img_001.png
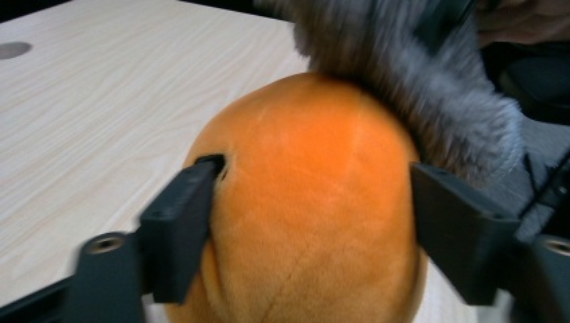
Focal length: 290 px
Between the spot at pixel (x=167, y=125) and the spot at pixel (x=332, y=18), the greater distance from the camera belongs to the spot at pixel (x=167, y=125).
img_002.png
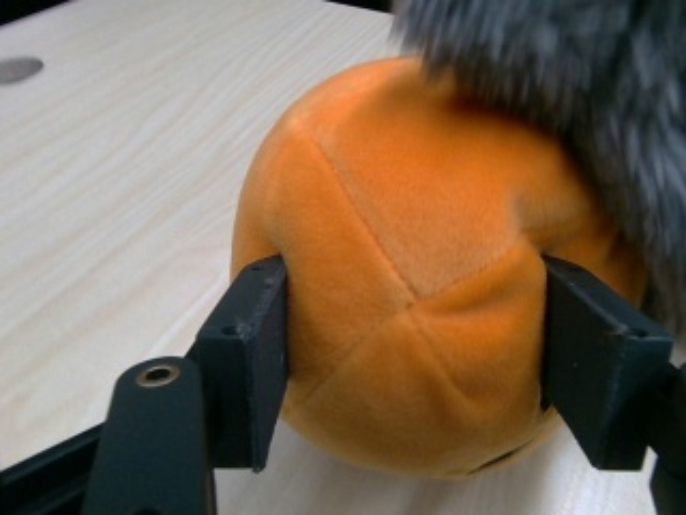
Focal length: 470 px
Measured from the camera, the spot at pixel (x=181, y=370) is 6.7 centimetres away.
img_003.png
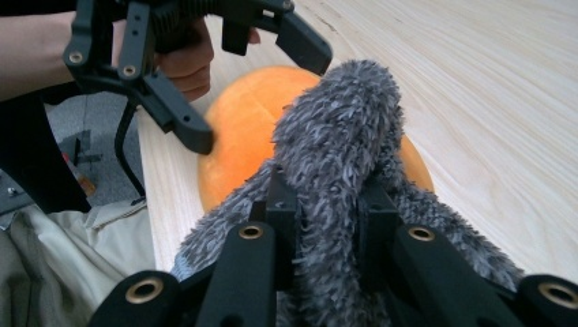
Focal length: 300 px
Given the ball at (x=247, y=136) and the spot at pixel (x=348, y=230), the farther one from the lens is the ball at (x=247, y=136).
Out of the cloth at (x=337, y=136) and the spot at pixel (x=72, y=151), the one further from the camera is the spot at pixel (x=72, y=151).
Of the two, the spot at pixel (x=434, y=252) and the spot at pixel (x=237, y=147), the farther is the spot at pixel (x=237, y=147).
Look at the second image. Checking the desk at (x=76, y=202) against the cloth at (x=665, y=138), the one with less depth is the cloth.
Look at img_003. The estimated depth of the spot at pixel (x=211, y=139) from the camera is 13.1 centimetres.
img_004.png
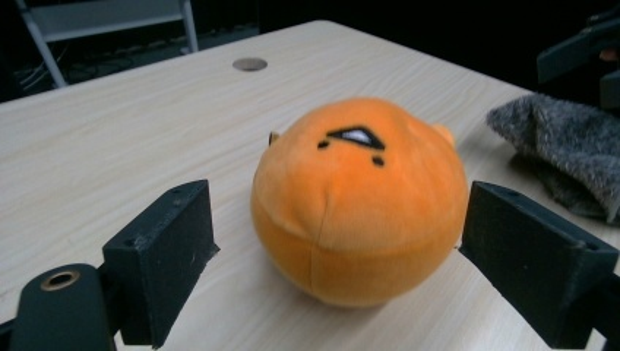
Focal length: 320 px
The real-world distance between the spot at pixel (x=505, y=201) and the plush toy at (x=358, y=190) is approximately 7.0 centimetres.
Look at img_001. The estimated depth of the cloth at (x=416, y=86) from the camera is 9.5 centimetres.
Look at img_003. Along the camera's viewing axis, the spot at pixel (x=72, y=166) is 114.5 centimetres out.
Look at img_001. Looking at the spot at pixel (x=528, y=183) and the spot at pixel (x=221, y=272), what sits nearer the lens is the spot at pixel (x=221, y=272).
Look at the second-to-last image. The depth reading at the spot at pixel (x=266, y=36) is 39.9 centimetres.
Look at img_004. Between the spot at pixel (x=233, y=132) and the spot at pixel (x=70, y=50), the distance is 220.8 centimetres.
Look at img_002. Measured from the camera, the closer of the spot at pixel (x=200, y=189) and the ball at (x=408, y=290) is the ball at (x=408, y=290).
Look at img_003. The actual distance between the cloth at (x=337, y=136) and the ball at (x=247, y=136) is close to 5.2 centimetres.
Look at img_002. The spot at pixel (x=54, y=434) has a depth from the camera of 18.1 centimetres.
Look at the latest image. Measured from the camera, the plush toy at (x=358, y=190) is 13.7 centimetres away.
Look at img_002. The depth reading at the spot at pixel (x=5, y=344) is 20.9 centimetres.
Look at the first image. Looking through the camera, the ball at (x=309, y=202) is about 8.6 centimetres away.
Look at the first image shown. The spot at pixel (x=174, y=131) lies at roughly 25.8 centimetres from the camera.
